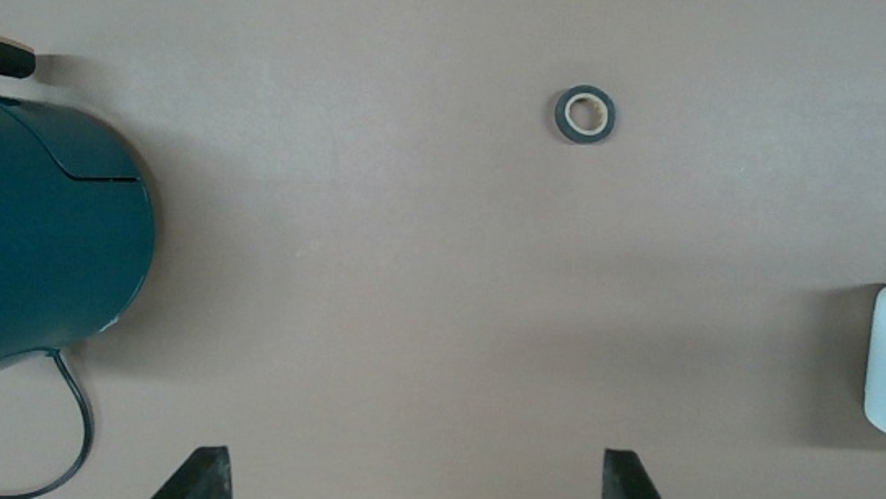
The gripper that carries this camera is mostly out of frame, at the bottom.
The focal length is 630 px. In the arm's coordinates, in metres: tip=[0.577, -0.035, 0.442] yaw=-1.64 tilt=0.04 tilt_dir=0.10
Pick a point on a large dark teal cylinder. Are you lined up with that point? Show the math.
Large dark teal cylinder: pixel (20, 245)
Going straight down, the gripper lands at: (449, 293)
Gap right in the image ≈ -0.282 m
Gap up in the image ≈ 0.060 m
Image right, in the arm's axes = (cos(yaw), sin(yaw)) = (cos(-1.64), sin(-1.64)) = (-0.069, -0.998)
Image up, in the arm's axes = (-sin(yaw), cos(yaw)) = (0.998, -0.069)
Move = gap right × image right + gap up × image up = -0.282 × (-0.069, -0.998) + 0.060 × (0.998, -0.069) = (0.079, 0.277) m
New position = tip + move = (0.577, -0.035) + (0.079, 0.277) = (0.656, 0.242) m
Length of the move = √(0.079² + 0.277²) = 0.288 m
Lined up (within 0.02 m)? 0.288 ≥ 0.02, so no
